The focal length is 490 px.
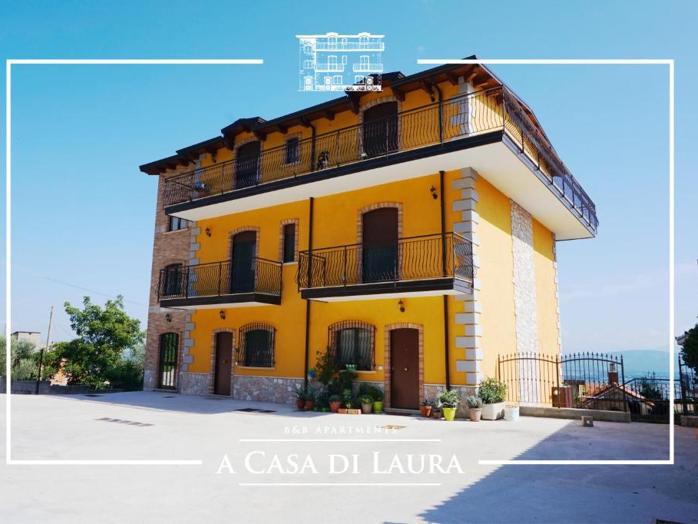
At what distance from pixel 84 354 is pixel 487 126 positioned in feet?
59.1

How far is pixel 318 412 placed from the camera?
1189 cm

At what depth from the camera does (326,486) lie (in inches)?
212

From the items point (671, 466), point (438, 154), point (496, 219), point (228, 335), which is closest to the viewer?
point (671, 466)

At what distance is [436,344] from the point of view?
11476 millimetres

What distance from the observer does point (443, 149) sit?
35.7 ft

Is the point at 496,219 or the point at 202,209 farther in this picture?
the point at 202,209

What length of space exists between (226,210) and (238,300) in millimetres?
3573

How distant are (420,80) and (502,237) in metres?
4.60

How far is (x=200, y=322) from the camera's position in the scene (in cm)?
1635

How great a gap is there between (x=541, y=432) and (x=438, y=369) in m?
2.86

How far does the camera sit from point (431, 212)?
12038 mm

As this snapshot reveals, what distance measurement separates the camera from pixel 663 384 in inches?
485

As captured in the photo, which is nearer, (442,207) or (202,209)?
(442,207)

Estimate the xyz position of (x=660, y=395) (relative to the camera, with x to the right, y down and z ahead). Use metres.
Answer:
(7.75, 3.31, 12.42)

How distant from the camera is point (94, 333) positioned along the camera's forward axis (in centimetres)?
2089

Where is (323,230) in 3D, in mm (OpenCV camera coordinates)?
(-714, -873, 13841)

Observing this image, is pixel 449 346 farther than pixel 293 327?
No

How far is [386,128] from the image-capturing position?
42.6ft

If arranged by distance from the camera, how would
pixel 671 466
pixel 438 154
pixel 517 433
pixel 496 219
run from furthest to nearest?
pixel 496 219 > pixel 438 154 > pixel 517 433 > pixel 671 466

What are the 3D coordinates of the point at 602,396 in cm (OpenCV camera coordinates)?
(742, 392, 1461)

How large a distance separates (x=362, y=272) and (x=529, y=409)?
512 centimetres

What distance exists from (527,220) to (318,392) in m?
8.27
